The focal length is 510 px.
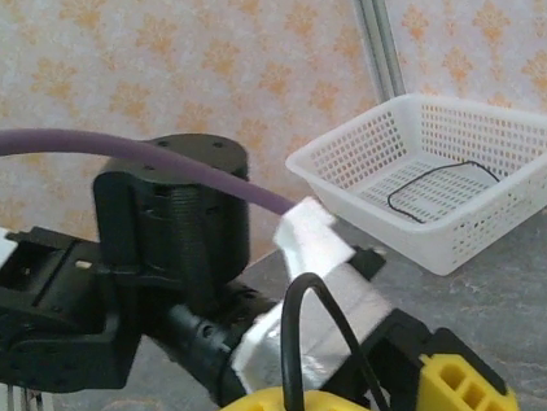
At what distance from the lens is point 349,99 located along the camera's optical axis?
2.817ft

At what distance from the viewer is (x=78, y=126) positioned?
68.4 cm

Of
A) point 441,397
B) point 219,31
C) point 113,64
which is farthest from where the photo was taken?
point 219,31

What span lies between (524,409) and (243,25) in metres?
0.602

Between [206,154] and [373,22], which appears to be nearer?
[206,154]

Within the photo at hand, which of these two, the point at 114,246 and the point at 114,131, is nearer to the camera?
the point at 114,246

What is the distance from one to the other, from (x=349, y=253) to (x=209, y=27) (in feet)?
2.032

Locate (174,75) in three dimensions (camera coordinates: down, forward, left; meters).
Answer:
(-0.180, 0.721, 0.137)

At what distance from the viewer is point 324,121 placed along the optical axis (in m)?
0.850

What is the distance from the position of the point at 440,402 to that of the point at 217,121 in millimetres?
617

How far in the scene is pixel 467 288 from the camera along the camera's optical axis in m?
0.569

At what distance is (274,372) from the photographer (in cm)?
17.5

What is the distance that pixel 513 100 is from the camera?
671mm

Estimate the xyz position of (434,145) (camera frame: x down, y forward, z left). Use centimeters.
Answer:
(-9.9, 82.9, -26.7)

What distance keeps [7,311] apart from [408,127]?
28.97 inches

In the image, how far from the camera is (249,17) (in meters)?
0.745

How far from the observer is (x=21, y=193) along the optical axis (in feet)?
2.214

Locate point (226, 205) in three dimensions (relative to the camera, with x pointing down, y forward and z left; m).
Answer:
(0.000, 0.224, 0.020)

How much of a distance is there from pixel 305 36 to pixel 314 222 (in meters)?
0.661

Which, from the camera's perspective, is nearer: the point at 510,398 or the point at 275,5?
the point at 510,398

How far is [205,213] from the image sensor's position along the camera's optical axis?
220 millimetres

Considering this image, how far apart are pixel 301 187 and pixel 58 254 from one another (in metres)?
0.617

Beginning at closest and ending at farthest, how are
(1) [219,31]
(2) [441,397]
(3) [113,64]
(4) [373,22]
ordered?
(2) [441,397]
(3) [113,64]
(1) [219,31]
(4) [373,22]
